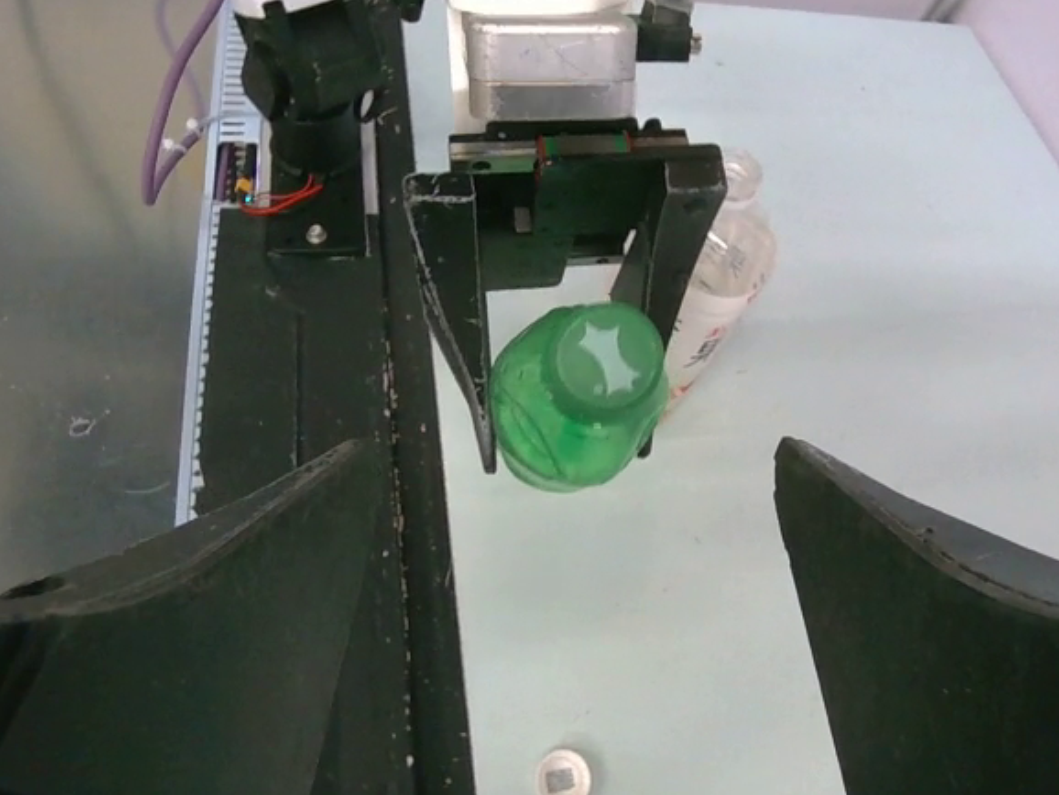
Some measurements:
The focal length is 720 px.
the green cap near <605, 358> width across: 2.9 centimeters.
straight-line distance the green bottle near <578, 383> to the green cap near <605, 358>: 0.9 centimeters.
